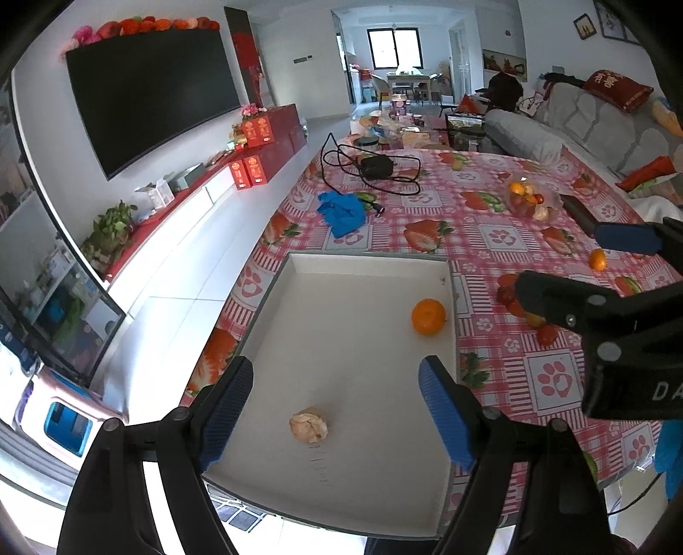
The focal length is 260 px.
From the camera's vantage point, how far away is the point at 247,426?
0.722ft

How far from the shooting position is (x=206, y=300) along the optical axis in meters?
1.204

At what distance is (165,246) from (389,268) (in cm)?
163.3

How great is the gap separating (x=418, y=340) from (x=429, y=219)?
235 mm

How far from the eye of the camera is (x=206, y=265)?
1.402 m

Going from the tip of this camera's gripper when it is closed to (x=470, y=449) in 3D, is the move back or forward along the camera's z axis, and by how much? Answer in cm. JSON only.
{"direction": "back", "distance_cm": 7.2}

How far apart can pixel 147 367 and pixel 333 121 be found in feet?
14.375

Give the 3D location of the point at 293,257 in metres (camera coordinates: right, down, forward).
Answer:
(-0.055, -0.045, 0.348)

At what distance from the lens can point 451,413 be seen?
0.244 ft

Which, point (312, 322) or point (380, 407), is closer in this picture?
point (380, 407)

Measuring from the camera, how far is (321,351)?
10.59 inches

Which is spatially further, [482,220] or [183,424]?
[482,220]

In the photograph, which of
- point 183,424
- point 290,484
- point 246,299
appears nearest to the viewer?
point 183,424

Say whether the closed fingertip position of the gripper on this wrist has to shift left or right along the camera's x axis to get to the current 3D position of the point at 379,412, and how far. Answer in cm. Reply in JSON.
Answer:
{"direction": "right", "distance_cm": 4.0}

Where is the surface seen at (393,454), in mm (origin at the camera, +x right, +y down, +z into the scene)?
(49, 136, 184)

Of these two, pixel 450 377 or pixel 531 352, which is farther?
pixel 531 352

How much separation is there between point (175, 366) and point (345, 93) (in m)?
4.728

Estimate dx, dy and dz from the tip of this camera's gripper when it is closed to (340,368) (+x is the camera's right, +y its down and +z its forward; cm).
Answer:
(0.6, 4.1, 12.1)

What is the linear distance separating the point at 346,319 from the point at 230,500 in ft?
0.748

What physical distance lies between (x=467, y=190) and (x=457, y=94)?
232.67 inches

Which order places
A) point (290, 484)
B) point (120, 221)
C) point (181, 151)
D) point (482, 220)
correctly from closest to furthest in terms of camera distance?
point (290, 484) → point (482, 220) → point (120, 221) → point (181, 151)

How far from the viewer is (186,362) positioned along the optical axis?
971mm

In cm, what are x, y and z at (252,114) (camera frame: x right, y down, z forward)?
(-93.7, -201.6, 239.5)

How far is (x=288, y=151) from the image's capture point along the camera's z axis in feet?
8.013

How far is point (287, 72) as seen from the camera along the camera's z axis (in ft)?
11.036

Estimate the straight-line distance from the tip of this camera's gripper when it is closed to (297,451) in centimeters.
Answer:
13.0

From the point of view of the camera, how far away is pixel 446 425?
7.6 cm
